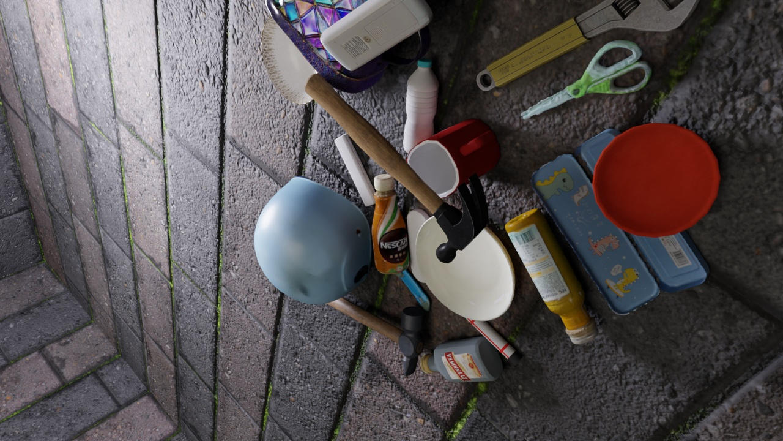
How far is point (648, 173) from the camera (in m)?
0.590
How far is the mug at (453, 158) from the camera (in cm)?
74.9
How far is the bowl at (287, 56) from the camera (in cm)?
90.8
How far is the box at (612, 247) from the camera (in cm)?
67.3
